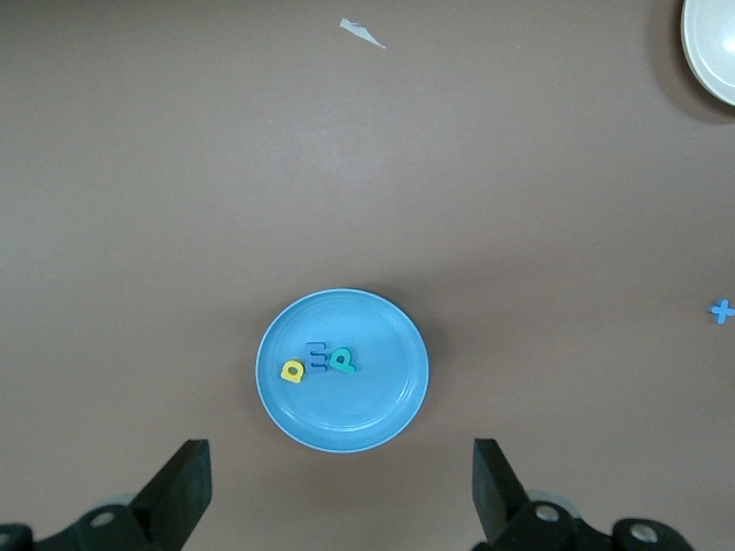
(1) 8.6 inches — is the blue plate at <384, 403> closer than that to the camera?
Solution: No.
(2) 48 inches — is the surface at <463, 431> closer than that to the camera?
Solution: Yes.
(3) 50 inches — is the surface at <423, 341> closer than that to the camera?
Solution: Yes.
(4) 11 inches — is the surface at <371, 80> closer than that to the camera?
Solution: No.
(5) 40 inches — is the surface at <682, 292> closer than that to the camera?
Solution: Yes.
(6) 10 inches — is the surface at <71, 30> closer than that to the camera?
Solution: No.
